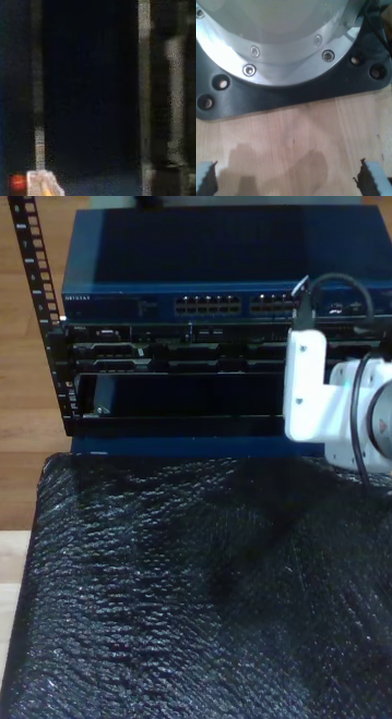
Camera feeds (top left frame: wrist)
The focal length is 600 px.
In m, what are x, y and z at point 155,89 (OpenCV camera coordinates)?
(0.032, -0.005, 0.341)

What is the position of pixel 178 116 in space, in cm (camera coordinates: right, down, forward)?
(4.4, 1.0, 33.1)

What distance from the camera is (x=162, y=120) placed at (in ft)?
1.11

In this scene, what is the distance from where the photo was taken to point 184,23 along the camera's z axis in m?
0.33

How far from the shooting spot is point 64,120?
43.5 cm

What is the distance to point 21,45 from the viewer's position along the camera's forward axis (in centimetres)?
42.9

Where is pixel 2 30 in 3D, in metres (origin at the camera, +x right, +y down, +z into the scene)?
(-0.067, -0.047, 0.418)

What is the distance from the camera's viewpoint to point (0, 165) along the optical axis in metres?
0.42

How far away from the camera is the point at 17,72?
42.9 centimetres

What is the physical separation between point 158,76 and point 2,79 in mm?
130

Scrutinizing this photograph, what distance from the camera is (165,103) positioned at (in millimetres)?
336

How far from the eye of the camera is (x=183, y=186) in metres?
0.33

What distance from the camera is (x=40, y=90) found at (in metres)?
0.44
